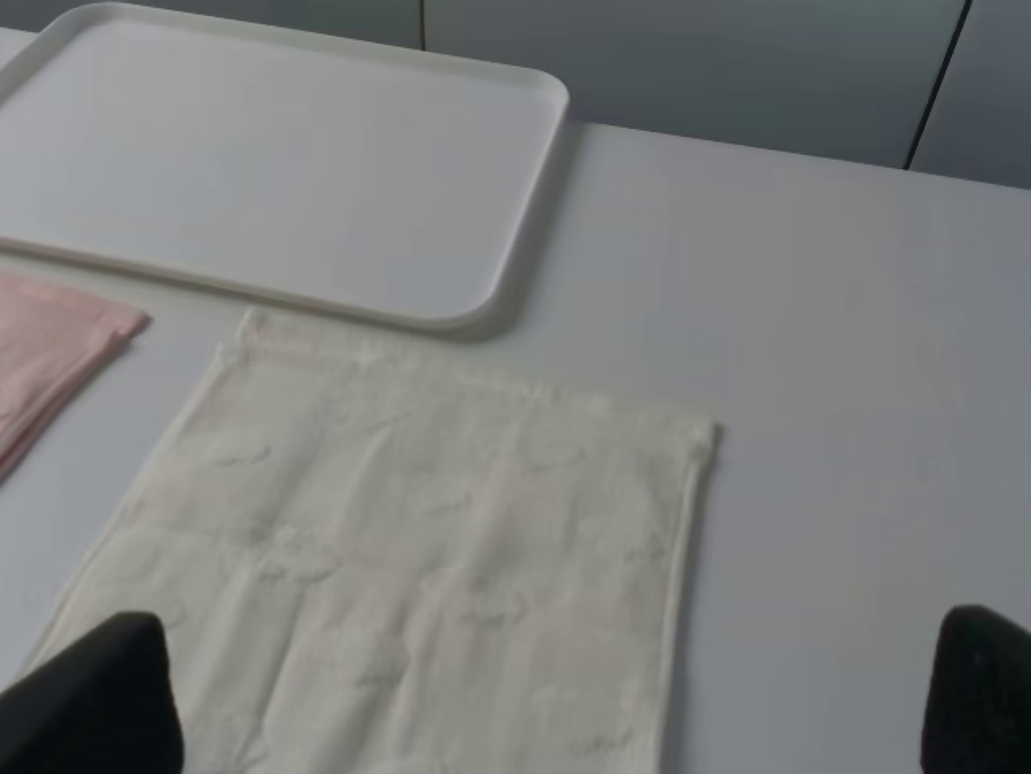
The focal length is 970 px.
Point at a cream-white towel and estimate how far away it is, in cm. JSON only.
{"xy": [406, 557], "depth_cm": 41.8}
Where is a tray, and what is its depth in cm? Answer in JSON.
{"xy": [281, 165], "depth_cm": 60.5}
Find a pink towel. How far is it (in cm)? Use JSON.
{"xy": [58, 331], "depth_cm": 50.1}
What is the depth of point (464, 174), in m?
0.606
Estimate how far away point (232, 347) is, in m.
0.500
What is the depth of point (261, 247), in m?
0.553
